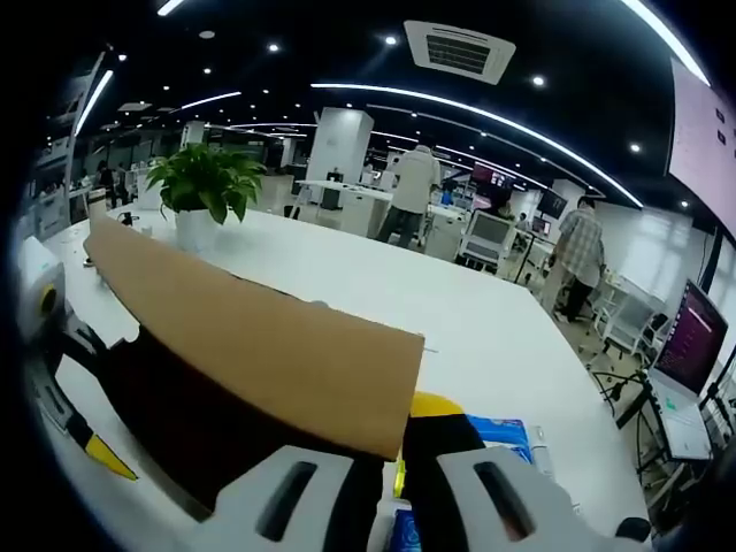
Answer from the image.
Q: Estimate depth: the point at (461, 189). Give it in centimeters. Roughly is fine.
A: Approximately 532 centimeters.
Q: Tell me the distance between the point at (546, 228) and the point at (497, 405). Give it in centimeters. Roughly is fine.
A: My estimate is 353 centimeters.
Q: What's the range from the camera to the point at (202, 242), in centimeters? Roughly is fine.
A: It's 54 centimeters away.
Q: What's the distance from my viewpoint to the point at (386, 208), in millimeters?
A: Around 3350 millimeters.
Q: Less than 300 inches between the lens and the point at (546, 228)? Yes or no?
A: yes
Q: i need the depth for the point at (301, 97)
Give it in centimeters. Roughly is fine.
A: The point at (301, 97) sits about 384 centimeters away.
